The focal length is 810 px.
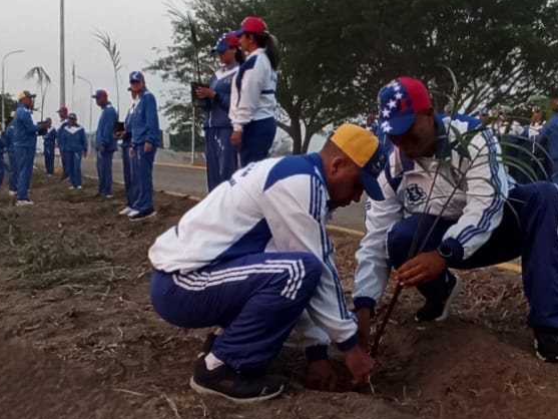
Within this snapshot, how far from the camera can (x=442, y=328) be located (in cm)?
391

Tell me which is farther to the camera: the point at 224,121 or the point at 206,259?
the point at 224,121

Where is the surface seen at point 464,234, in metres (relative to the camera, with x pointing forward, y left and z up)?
(3.33, -0.77, -0.10)

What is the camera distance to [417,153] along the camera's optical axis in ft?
11.3

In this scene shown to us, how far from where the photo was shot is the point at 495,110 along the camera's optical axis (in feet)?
11.8

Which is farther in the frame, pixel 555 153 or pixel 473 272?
pixel 555 153

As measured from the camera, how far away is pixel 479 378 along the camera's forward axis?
11.0 feet

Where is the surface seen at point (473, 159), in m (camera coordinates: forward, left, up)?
(3.33, -0.81, 0.21)

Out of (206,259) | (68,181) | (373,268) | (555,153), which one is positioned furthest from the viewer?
(68,181)

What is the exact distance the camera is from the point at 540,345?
3.49 m

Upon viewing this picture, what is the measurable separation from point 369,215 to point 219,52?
3746mm

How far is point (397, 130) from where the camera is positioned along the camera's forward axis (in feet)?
10.6

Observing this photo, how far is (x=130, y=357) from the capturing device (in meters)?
3.64

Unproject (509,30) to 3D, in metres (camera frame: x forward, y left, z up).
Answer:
(19.57, -5.66, 4.40)

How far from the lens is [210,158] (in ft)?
24.8

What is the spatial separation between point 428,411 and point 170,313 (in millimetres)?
1076

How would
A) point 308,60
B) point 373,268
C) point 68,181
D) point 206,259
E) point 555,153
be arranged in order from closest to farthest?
1. point 206,259
2. point 373,268
3. point 555,153
4. point 68,181
5. point 308,60

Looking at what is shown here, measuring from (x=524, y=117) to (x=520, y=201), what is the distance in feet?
1.27

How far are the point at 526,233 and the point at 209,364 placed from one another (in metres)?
1.49

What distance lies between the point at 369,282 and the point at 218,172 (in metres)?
3.92

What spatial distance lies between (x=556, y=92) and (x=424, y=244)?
64.4ft

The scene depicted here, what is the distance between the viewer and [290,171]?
301 cm

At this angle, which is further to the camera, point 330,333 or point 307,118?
point 307,118
